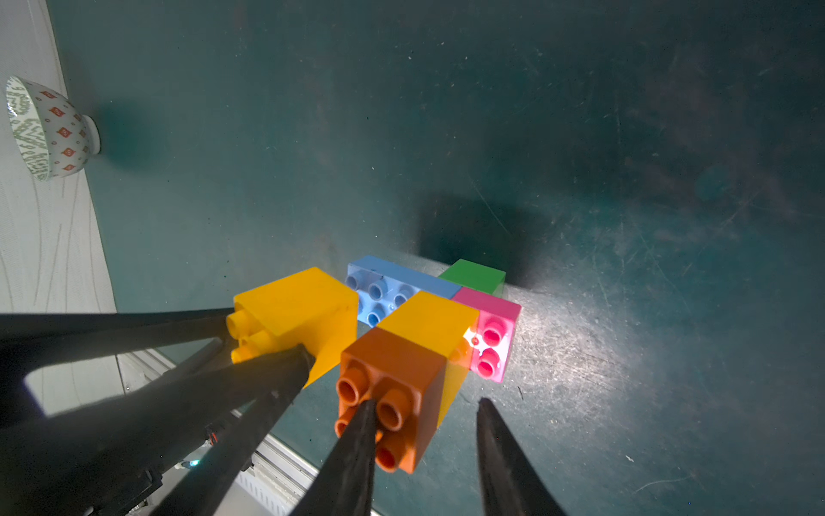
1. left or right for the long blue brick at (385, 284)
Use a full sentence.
To reach the long blue brick at (385, 284), the hand has to go left.
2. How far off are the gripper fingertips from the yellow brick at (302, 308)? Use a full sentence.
Right now, the yellow brick at (302, 308) is 0.061 metres from the gripper tips.
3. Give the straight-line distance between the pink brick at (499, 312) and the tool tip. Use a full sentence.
Measured at the fingertips, my distance to the pink brick at (499, 312) is 0.059 metres.
